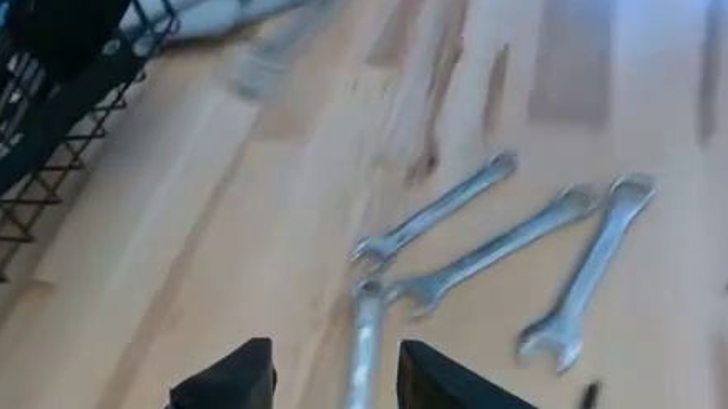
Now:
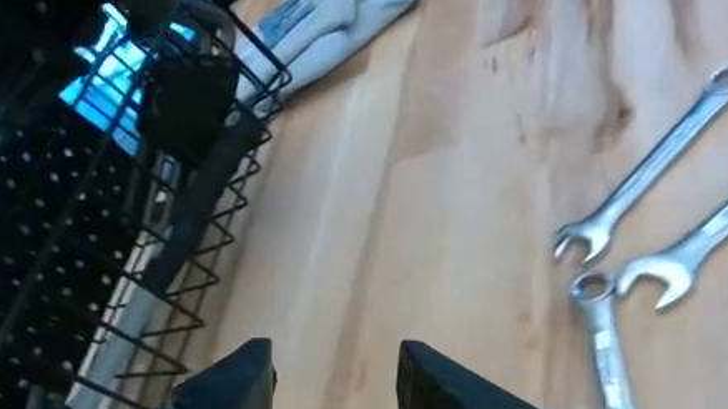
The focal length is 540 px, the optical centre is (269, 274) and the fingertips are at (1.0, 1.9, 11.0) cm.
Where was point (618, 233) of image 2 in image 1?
[400, 255]
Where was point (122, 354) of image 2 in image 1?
out of view
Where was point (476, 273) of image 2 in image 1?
[290, 258]
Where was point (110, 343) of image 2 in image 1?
out of view
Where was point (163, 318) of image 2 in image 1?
out of view
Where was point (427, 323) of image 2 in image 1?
[241, 291]
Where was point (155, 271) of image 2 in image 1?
out of view
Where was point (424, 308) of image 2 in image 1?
[242, 277]
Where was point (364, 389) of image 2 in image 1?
[173, 331]
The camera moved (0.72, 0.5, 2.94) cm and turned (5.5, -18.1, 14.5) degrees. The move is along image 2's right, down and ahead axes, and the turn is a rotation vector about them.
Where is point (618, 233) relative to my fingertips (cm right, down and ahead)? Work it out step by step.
In image 1: (400, 255)
Lens distortion: small, but the point shifts too little to triangulate reliably
Estimated depth ≈ 23.3 cm
Right of the camera ≈ 15.3 cm
Down from the camera ≈ -1.8 cm
From the fingertips = (right, down, depth) - fingertips = (15.3, -1.8, 23.3) - (1.0, 1.9, 11.0) = (14.3, -3.7, 12.3) cm
Would the fingertips close on that exact spot? no
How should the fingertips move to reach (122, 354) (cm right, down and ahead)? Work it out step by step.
In image 1: out of view, so can't triangulate
Estimated depth ≈ 34.2 cm
Right of the camera = (x - centre x) · depth / focal length = (122 - 269) · 34.2 / 540 = -9.3 cm
Down from the camera = (y - centre y) · depth / focal length = (354 - 274) · 34.2 / 540 = 5.1 cm
From the fingertips = (right, down, depth) - fingertips = (-9.3, 5.1, 34.2) - (1.0, 1.9, 11.0) = (-10.3, 3.2, 23.2) cm
Would the fingertips close on that exact spot? no
